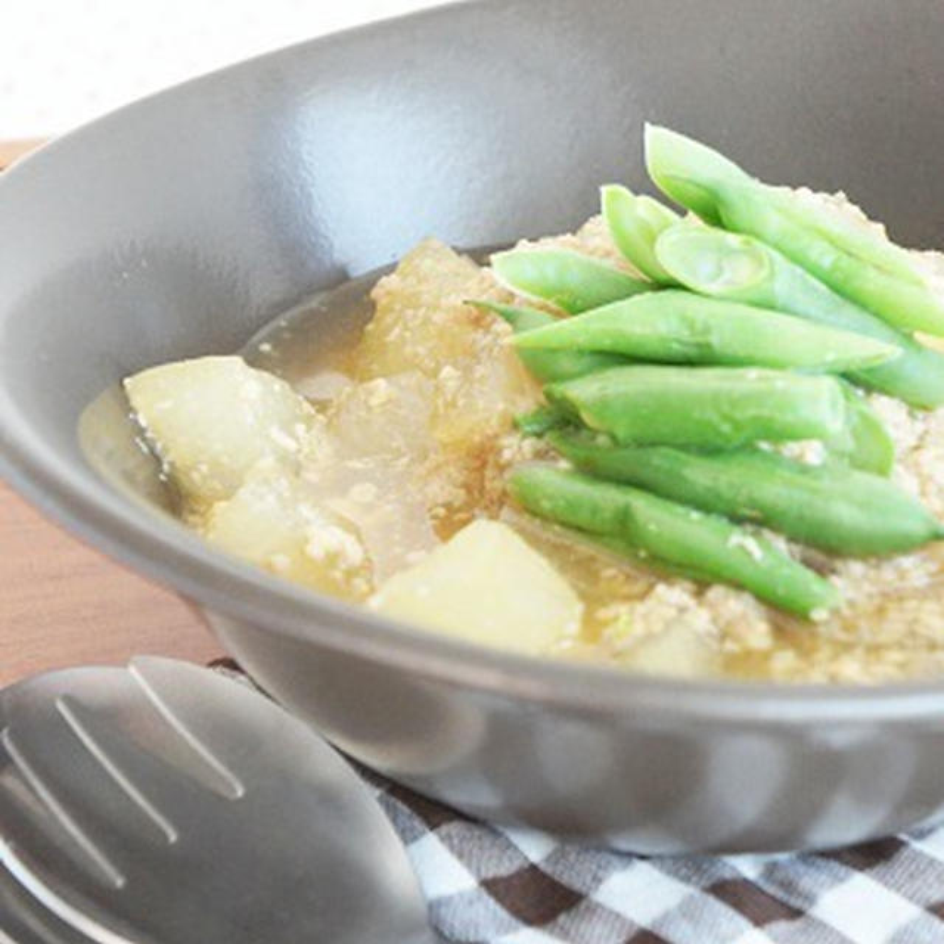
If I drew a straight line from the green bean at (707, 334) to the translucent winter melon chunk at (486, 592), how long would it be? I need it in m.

0.05 metres

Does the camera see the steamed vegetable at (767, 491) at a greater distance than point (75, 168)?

no

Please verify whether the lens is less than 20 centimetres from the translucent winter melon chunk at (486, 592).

no

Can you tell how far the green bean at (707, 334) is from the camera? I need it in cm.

36 centimetres

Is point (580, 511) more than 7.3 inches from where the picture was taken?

yes

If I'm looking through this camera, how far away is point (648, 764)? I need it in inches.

13 inches

